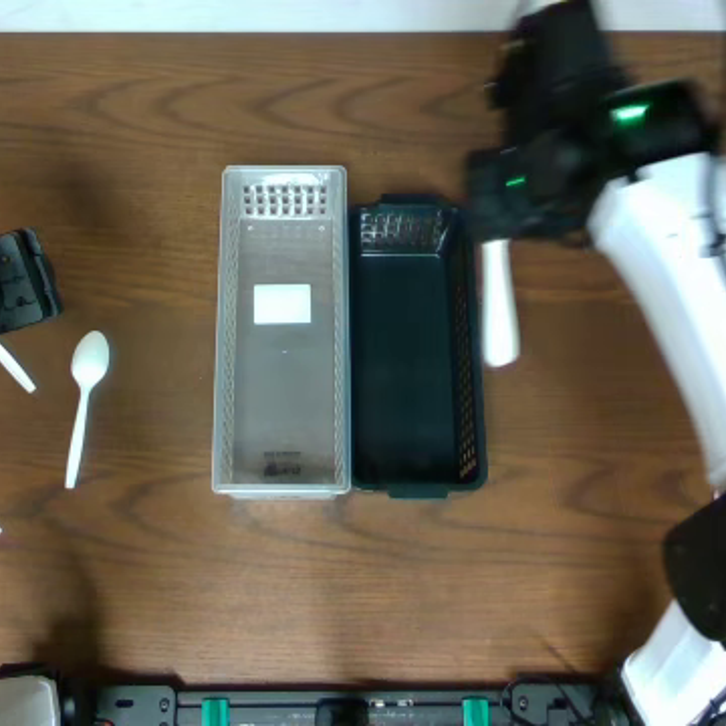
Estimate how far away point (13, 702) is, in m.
0.630
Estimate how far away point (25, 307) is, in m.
0.648
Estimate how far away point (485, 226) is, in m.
0.696
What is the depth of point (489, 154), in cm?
69.7
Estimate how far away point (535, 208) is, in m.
0.650
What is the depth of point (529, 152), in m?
0.645
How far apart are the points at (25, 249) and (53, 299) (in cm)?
4.2
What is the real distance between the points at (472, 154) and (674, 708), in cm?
41.9
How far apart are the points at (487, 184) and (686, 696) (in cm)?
38.3
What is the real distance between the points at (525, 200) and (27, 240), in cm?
35.8
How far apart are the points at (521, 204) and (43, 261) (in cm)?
34.7
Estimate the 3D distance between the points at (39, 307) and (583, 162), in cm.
37.3
